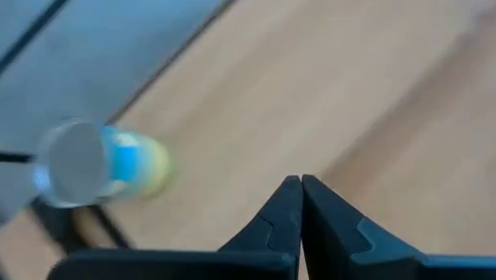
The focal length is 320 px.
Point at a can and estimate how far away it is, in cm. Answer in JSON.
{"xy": [100, 164], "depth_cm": 23.2}
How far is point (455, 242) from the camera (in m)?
0.311
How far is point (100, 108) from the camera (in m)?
1.402
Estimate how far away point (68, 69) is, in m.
1.463
